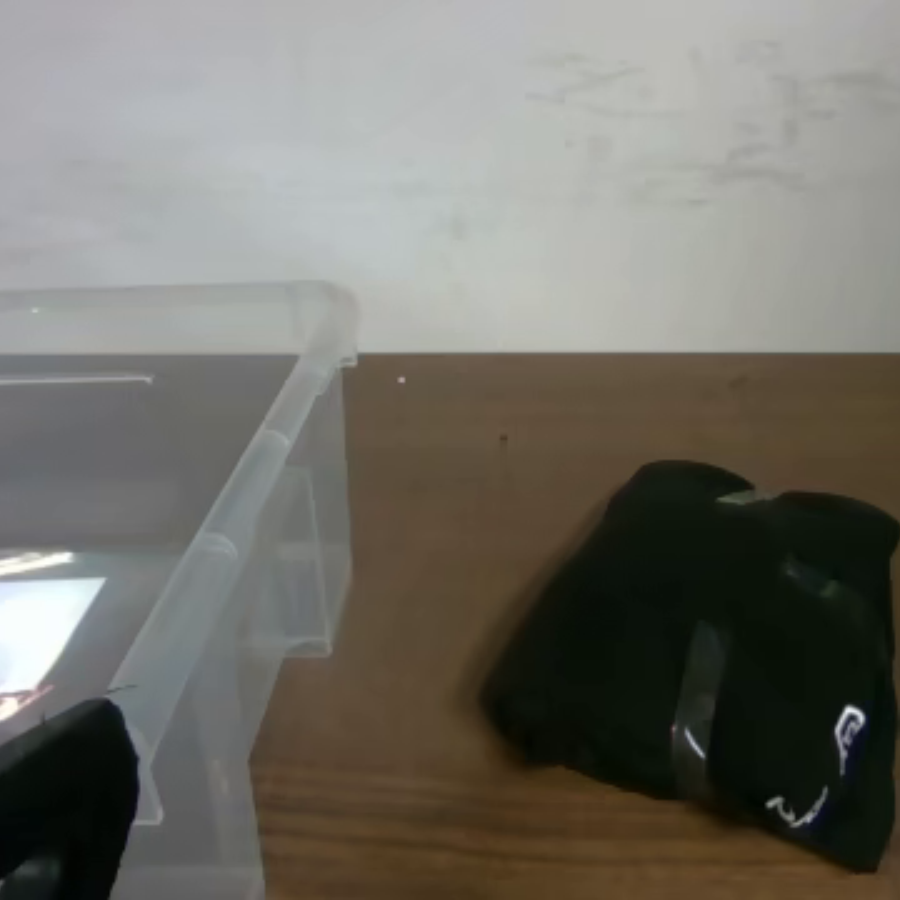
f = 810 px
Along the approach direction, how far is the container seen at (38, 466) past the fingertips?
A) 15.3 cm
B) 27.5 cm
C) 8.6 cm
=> B) 27.5 cm
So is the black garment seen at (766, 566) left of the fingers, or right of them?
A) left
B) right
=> B) right
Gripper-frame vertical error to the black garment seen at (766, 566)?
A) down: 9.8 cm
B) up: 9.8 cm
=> A) down: 9.8 cm
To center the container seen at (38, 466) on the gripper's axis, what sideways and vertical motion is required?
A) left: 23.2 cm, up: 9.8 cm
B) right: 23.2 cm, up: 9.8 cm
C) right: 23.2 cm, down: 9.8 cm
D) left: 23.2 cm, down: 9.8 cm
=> D) left: 23.2 cm, down: 9.8 cm
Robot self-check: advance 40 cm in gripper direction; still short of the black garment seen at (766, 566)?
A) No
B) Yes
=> A) No
